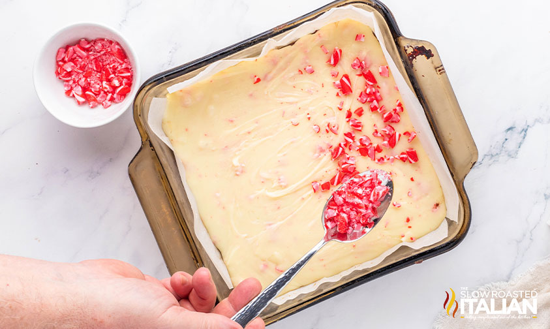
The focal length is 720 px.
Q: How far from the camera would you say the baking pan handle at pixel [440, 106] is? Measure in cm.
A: 56.4 centimetres
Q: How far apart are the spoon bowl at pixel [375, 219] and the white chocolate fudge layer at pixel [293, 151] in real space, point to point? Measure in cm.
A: 8.6 centimetres
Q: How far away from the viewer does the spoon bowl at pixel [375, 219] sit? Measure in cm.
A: 57.2 centimetres
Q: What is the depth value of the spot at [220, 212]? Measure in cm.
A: 58.7 centimetres
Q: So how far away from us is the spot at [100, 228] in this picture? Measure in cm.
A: 62.5 centimetres
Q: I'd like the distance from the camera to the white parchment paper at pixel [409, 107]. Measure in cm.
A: 57.6 centimetres
